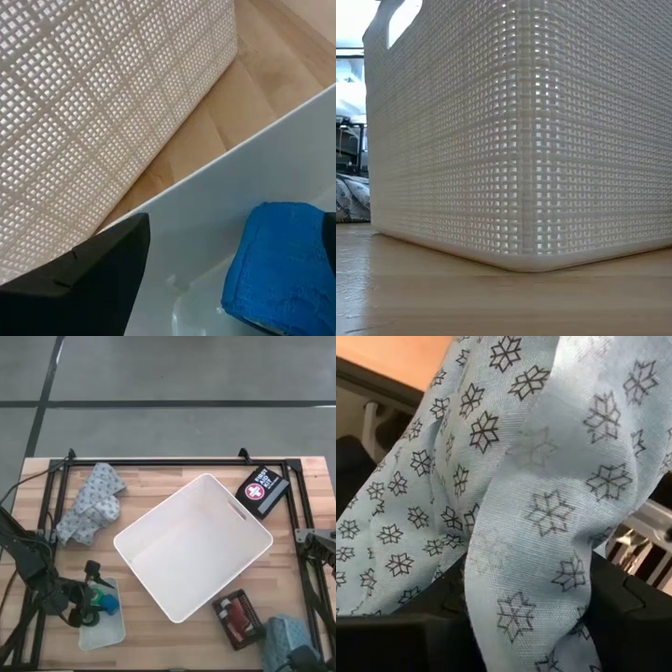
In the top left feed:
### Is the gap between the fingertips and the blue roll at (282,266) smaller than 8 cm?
yes

